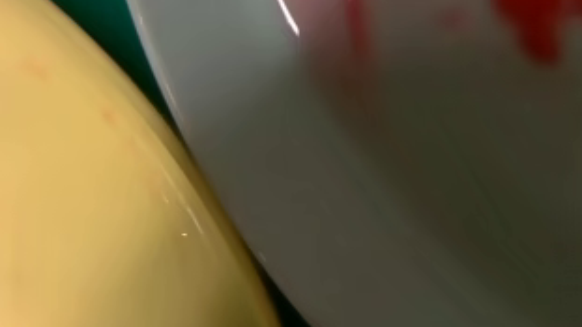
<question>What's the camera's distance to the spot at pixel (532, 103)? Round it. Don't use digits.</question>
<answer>eight centimetres</answer>
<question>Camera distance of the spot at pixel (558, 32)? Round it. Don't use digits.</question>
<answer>eight centimetres</answer>
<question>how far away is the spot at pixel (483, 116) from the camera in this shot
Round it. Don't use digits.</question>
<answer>eight centimetres</answer>
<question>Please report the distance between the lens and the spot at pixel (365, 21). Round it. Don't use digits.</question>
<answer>eight centimetres</answer>
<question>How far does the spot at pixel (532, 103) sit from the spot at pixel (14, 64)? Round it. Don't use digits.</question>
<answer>eight centimetres</answer>
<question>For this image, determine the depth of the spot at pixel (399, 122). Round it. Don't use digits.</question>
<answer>eight centimetres</answer>
